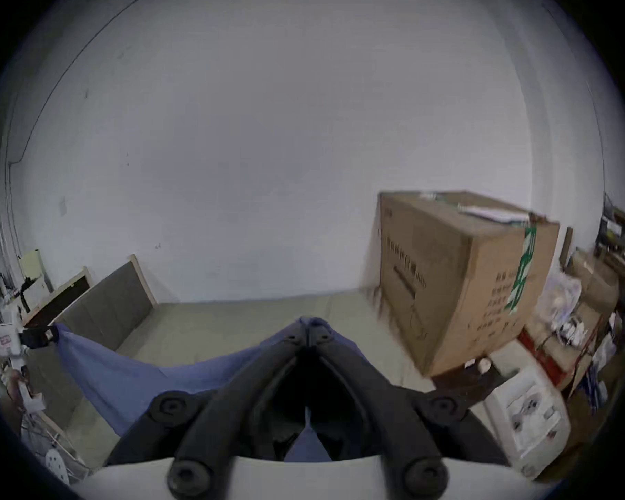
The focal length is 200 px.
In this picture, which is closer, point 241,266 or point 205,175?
point 205,175

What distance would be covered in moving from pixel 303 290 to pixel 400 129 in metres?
0.978

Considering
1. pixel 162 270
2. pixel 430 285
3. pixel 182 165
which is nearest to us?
pixel 430 285

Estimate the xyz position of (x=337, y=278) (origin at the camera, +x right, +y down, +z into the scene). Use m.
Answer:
(0.134, 0.152, 1.043)

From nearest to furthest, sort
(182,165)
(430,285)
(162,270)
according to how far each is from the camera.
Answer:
(430,285) → (182,165) → (162,270)

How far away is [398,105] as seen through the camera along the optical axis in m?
0.709

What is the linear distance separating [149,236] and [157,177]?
357 mm

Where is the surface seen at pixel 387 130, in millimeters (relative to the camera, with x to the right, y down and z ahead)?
(357, -558, 762)

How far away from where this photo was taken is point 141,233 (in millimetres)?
878

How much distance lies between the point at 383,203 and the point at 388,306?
1.499ft

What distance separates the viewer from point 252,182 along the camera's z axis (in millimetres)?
834

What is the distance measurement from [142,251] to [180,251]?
0.323 m

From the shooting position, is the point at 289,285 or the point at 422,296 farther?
the point at 289,285

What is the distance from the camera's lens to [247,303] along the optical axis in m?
1.055

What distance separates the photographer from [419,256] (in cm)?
51.9

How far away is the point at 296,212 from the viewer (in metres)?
0.900

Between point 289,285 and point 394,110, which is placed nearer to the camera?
point 394,110

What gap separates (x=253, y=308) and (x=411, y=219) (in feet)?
2.870

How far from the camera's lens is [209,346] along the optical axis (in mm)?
741

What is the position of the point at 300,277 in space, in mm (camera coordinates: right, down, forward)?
(-64, 146, 1029)

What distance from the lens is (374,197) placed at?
2.921 feet

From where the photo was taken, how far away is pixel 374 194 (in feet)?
2.906

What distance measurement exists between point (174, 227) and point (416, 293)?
1.152 metres
